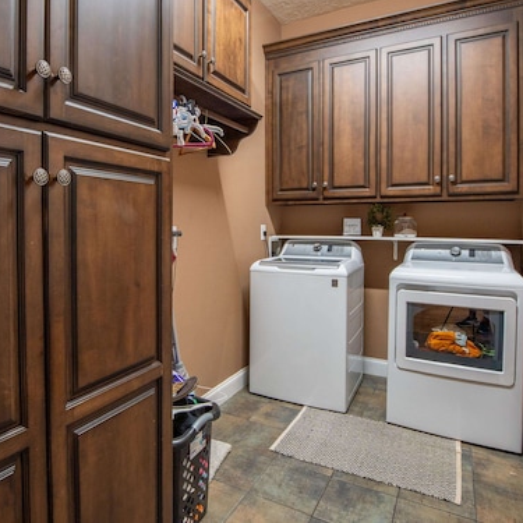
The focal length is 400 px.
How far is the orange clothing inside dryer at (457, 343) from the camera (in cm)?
229.5
